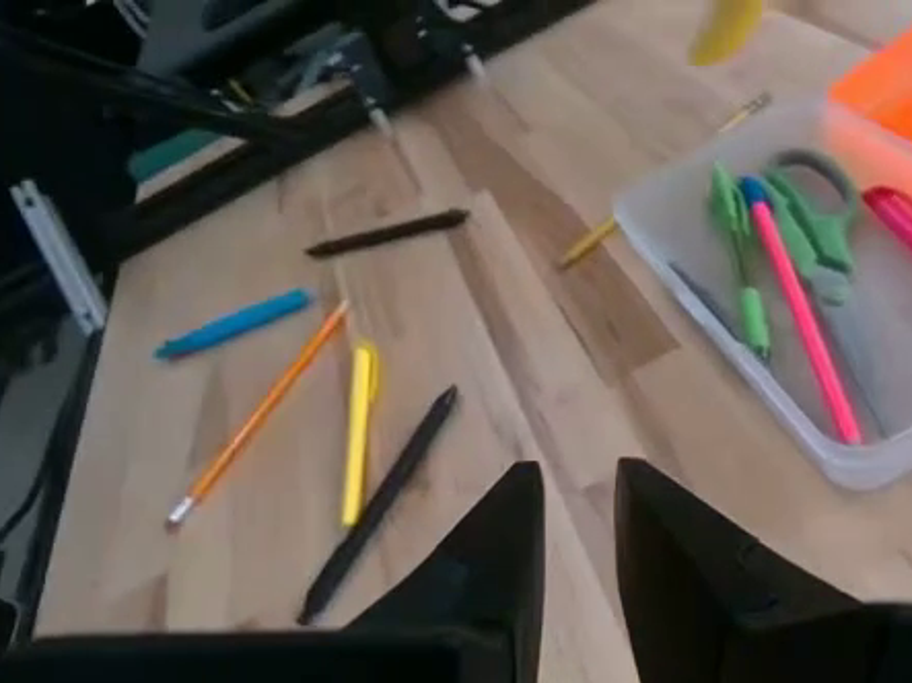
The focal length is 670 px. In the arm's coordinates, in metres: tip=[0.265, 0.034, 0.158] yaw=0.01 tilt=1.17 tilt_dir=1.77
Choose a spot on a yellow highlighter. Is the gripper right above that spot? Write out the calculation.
Yellow highlighter: at (363, 391)
Spot straight below the gripper: below the image
Gap right in the image ≈ -0.173 m
Gap up in the image ≈ 0.205 m
Image right, in the arm's axes = (cos(yaw), sin(yaw)) = (cos(0.01), sin(0.01)) = (1.000, 0.010)
Image up, in the arm's axes = (-sin(yaw), cos(yaw)) = (-0.010, 1.000)
Move = gap right × image right + gap up × image up = -0.173 × (1.000, 0.010) + 0.205 × (-0.010, 1.000) = (-0.175, 0.203) m
Target = tip + move = (0.265, 0.034) + (-0.175, 0.203) = (0.090, 0.237) m
Distance to move = √((-0.175)² + 0.203²) = 0.268 m
Lined up (within 0.02 m)? 0.268 ≥ 0.02, so no
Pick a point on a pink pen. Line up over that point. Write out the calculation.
Pink pen: at (752, 188)
Spot straight below the gripper: below the image
Gap right in the image ≈ 0.070 m
Gap up in the image ≈ 0.259 m
Image right, in the arm's axes = (cos(yaw), sin(yaw)) = (cos(0.01), sin(0.01)) = (1.000, 0.010)
Image up, in the arm's axes = (-sin(yaw), cos(yaw)) = (-0.010, 1.000)
Move = gap right × image right + gap up × image up = 0.070 × (1.000, 0.010) + 0.259 × (-0.010, 1.000) = (0.067, 0.260) m
Target = tip + move = (0.265, 0.034) + (0.067, 0.260) = (0.332, 0.294) m
Distance to move = √(0.067² + 0.260²) = 0.268 m
Already lined up (within 0.02 m)? 0.268 ≥ 0.02, so no
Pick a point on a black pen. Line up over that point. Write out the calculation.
Black pen: at (336, 568)
Spot straight below the gripper: below the image
Gap right in the image ≈ -0.172 m
Gap up in the image ≈ 0.093 m
Image right, in the arm's axes = (cos(yaw), sin(yaw)) = (cos(0.01), sin(0.01)) = (1.000, 0.010)
Image up, in the arm's axes = (-sin(yaw), cos(yaw)) = (-0.010, 1.000)
Move = gap right × image right + gap up × image up = -0.172 × (1.000, 0.010) + 0.093 × (-0.010, 1.000) = (-0.173, 0.091) m
Target = tip + move = (0.265, 0.034) + (-0.173, 0.091) = (0.092, 0.125) m
Distance to move = √((-0.173)² + 0.091²) = 0.195 m
Already lined up (within 0.02 m)? 0.195 ≥ 0.02, so no
